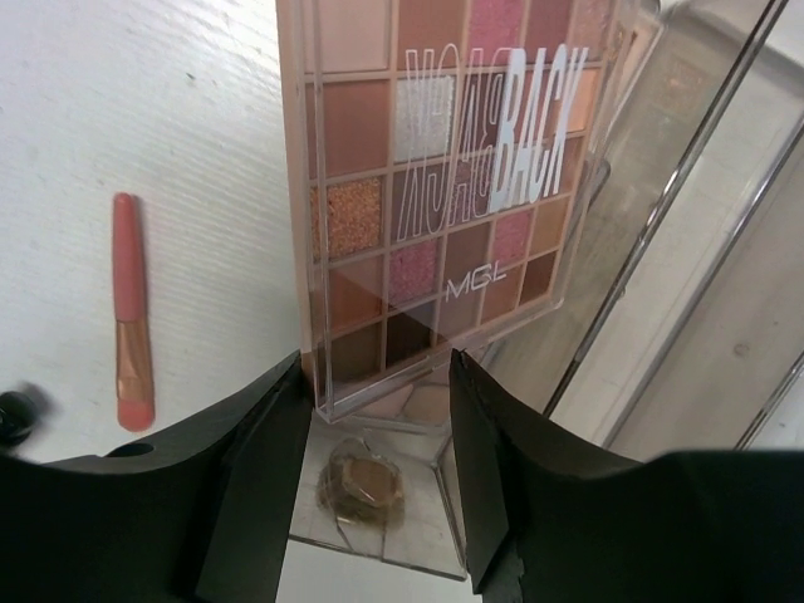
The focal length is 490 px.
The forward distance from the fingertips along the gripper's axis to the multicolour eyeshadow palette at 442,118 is 3 centimeters.
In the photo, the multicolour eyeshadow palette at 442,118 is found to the right of the gripper.
